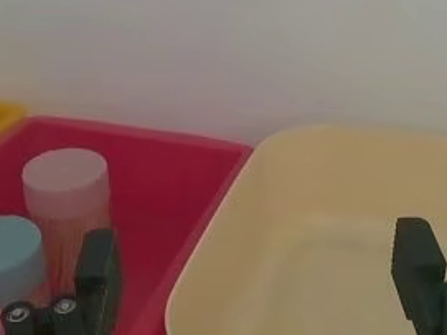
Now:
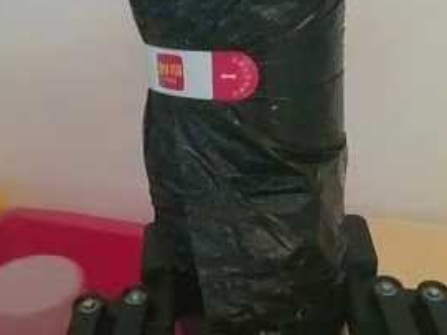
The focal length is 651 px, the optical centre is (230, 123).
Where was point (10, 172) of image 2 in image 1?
[29, 88]
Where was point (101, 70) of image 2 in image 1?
out of view
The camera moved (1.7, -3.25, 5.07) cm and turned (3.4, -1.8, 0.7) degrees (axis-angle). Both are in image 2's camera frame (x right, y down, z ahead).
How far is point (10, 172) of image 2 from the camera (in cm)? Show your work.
Match in image 1: (29, 88)
Lens distortion: small
With the camera's turn undone = (29, 88) rotated by (-3.4, 1.8, -0.7) degrees = (51, 129)
Parallax in y = 129 − 172 = -43 px
Pixels from centre = 129 − 123 = 6 px
Depth = (focal length × move down − pixels from centre × move ahead) ÷ parallax = (651 × (-3.25) − 6 × 5.07) ÷ (-43) = (-2115.75 − 30.42) ÷ (-43) = -2146.17 ÷ (-43) = 49.9 cm
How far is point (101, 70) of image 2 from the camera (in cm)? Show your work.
Match in image 1: out of view, so can't triangulate
Depth by eye ≈ 43.7 cm
